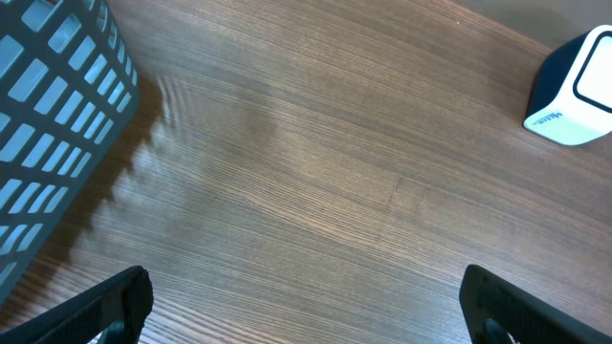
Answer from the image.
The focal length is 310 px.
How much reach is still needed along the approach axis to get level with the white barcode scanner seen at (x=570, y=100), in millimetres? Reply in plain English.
The gripper's remaining advance to be level with the white barcode scanner seen at (x=570, y=100) is 301 mm.

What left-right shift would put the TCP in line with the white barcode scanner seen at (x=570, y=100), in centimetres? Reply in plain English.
In the left-right direction, the white barcode scanner seen at (x=570, y=100) is displaced from the claw by 31.9 cm to the right.

